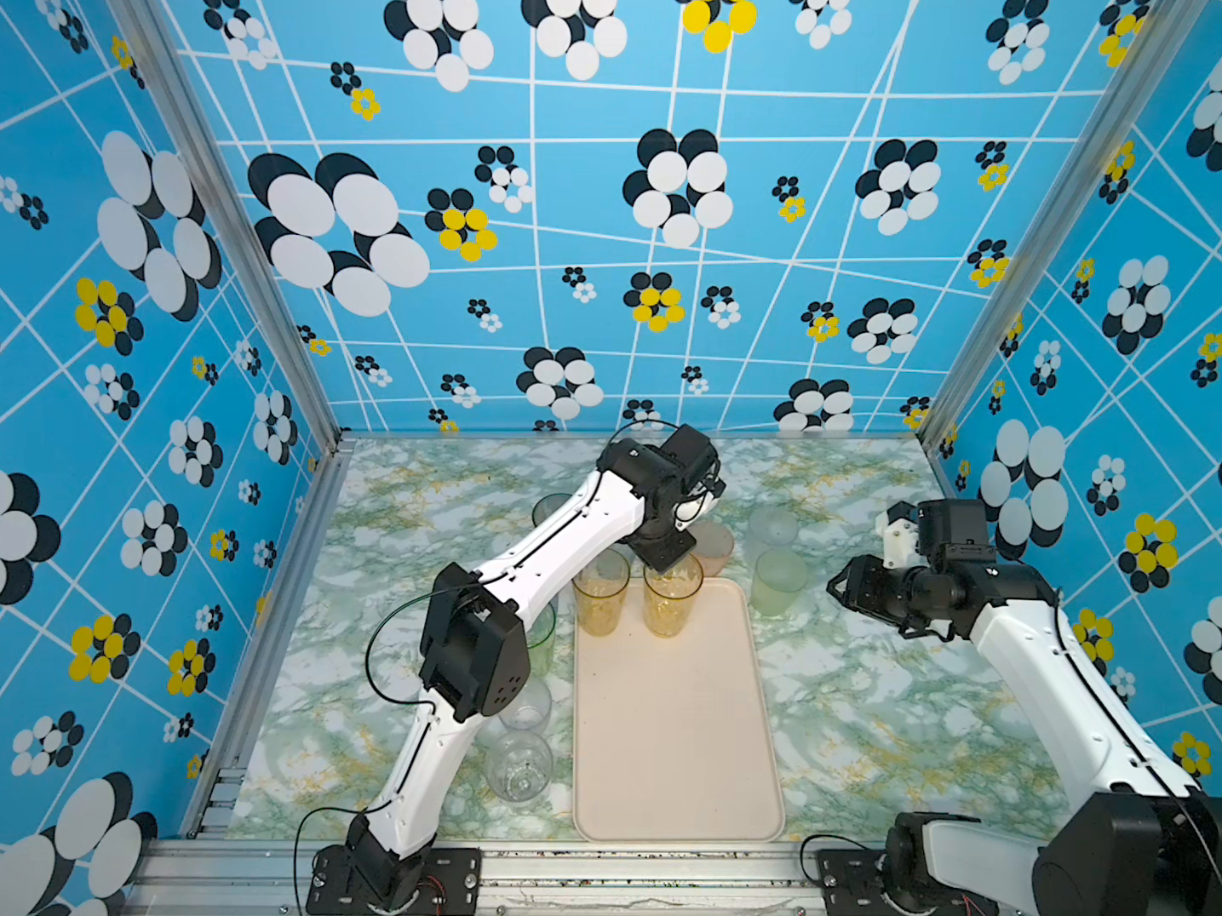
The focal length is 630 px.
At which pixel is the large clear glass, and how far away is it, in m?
(519, 764), 0.838 m
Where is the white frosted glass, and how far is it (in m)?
(771, 527), 1.031 m
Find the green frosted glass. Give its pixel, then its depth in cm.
(772, 596), 99.2 cm
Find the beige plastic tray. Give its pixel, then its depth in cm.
(668, 740), 84.9 cm
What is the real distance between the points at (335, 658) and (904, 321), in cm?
107.9
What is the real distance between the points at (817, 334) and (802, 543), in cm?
36.6
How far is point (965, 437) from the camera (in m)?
1.19
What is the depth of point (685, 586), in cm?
93.3
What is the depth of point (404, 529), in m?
1.10
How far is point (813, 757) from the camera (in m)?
0.85
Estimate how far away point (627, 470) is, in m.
0.64
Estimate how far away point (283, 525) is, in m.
1.12
